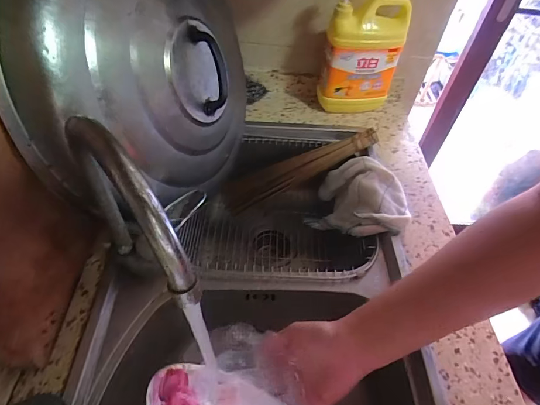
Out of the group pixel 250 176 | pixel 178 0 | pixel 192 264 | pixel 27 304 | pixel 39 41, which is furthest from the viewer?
pixel 250 176

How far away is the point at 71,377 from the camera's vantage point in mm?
419

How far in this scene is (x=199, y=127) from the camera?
1.631ft

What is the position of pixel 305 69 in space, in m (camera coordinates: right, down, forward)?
(0.080, -0.293, 0.796)

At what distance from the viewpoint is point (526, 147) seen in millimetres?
2204

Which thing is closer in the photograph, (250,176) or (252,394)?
(252,394)

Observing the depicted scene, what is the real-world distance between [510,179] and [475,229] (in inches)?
48.33

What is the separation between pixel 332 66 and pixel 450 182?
189.0 cm

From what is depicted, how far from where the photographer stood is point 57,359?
43.5 cm

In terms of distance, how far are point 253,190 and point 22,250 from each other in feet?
1.351

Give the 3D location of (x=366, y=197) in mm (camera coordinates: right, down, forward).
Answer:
(167, -9, 618)

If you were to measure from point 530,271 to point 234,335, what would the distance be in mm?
355

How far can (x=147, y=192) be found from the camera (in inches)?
9.71

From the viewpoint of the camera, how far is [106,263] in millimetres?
517

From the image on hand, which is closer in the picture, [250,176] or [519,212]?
[519,212]

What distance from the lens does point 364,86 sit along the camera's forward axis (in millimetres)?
724

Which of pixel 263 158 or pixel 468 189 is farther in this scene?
pixel 468 189

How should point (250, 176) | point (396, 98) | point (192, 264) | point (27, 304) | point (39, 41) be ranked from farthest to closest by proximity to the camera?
point (396, 98) > point (250, 176) > point (192, 264) > point (27, 304) > point (39, 41)

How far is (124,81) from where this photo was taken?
40.0cm

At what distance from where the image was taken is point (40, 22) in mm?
338

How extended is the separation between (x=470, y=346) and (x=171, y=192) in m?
0.442

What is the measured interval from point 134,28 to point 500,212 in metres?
0.447

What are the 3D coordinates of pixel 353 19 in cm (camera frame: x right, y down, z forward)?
(15.2, -33.1, 64.9)
